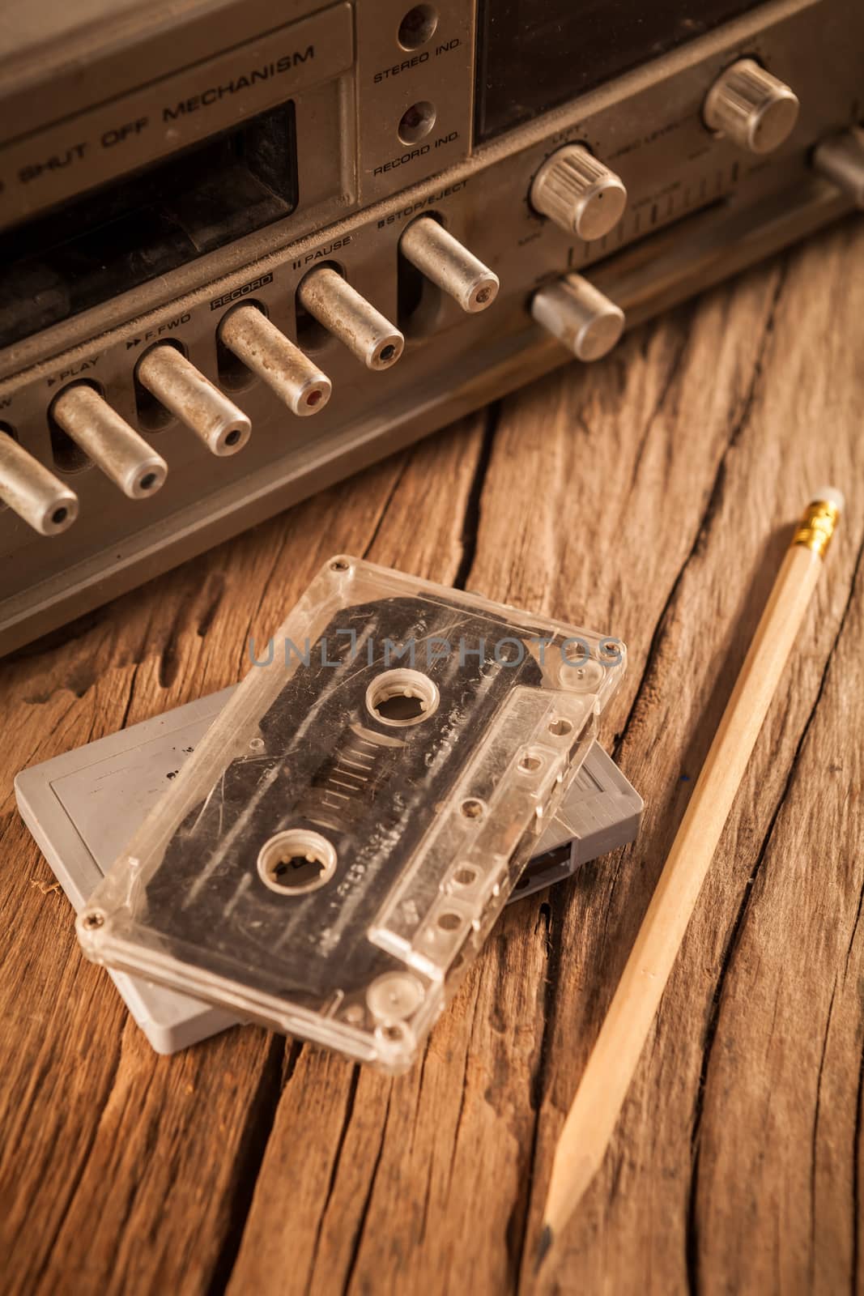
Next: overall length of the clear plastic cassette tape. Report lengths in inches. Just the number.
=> 3.9
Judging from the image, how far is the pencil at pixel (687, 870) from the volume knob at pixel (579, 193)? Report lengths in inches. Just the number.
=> 5.7
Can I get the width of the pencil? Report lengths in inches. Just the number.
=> 0.3
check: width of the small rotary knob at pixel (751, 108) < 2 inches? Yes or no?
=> yes
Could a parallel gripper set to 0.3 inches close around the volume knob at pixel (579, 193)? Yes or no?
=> no
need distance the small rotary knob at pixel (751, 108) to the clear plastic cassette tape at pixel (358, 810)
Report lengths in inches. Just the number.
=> 7.3
